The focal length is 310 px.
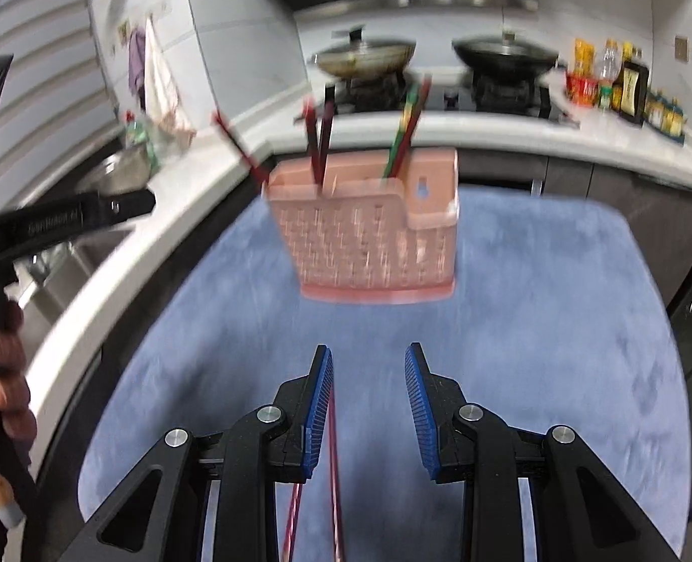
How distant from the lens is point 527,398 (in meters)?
0.236

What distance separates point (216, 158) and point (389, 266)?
60.3 centimetres

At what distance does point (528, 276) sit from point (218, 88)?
851 mm

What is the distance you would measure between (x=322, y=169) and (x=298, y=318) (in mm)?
182

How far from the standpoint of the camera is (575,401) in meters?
0.217

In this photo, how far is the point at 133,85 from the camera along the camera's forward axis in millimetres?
615

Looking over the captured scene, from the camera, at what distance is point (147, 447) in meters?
0.267

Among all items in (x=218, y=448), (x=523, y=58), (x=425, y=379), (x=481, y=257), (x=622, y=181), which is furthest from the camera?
(x=523, y=58)

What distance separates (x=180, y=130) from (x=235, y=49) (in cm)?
29.1

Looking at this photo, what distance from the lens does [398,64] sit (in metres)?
0.721

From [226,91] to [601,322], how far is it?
0.966 m

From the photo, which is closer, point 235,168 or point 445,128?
point 445,128

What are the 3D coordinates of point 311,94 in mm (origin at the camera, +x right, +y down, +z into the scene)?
(-150, -742, 1083)

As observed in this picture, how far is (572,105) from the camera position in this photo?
684 millimetres

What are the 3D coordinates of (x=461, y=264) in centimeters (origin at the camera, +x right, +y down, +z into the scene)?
(14.2, -2.0, 36.8)

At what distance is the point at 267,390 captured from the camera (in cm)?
30.1

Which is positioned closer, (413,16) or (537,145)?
(537,145)

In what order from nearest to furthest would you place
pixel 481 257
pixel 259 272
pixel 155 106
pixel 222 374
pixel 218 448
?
pixel 218 448, pixel 222 374, pixel 481 257, pixel 259 272, pixel 155 106

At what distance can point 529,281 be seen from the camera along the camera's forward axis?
12.83 inches

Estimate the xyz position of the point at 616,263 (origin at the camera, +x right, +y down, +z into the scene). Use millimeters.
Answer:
(370, -23, 308)

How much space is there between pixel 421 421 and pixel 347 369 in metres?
0.224

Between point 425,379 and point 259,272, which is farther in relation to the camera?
point 259,272

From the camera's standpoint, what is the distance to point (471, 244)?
38.8 centimetres
